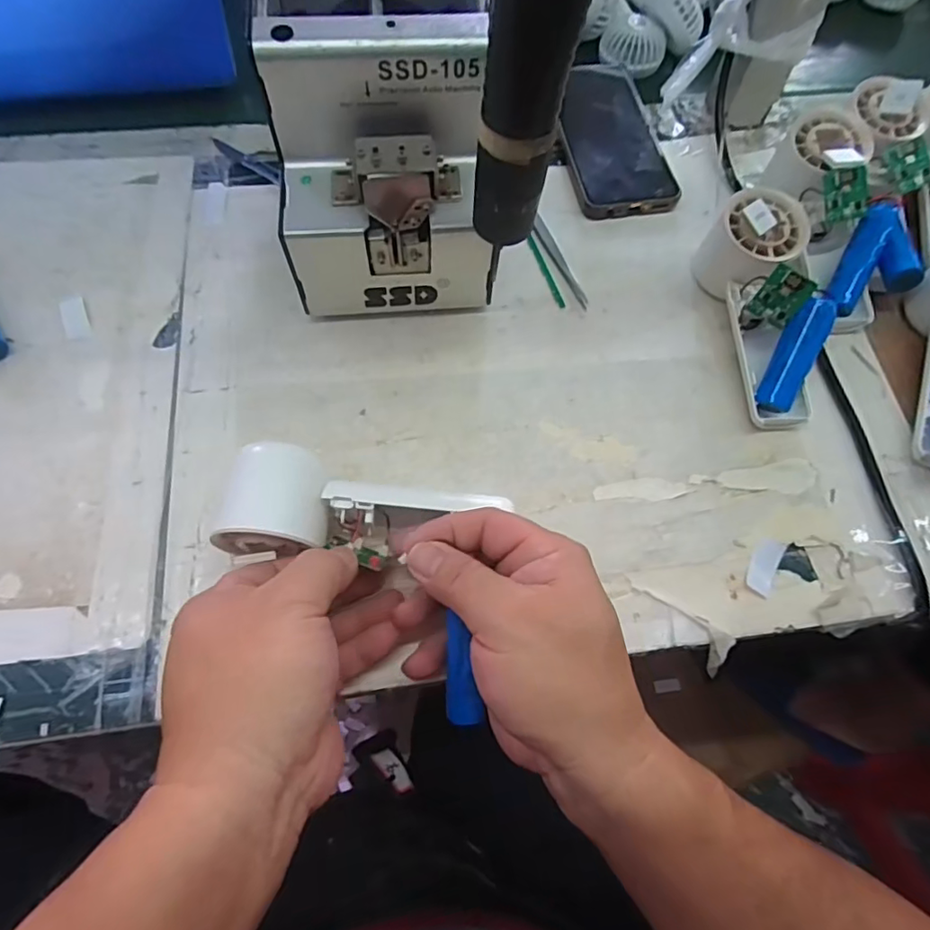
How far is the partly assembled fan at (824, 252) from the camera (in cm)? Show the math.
Edges: (836, 105), (836, 332)
Actual span across the view ≈ 16.4 cm
Apparent span = 332 - 105 = 227 px
Focal length ≈ 560 px
Depth = focal length · actual span / apparent span = 560 · 16.4 / 227 = 40.5 cm
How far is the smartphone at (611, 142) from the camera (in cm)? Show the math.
Edges: (586, 65), (636, 215)
Actual span across the view ≈ 13.0 cm
Apparent span = √((636 - 586)² + (215 - 65)²) = 158 px
Depth = focal length · actual span / apparent span = 560 · 13.0 / 158 = 46.1 cm
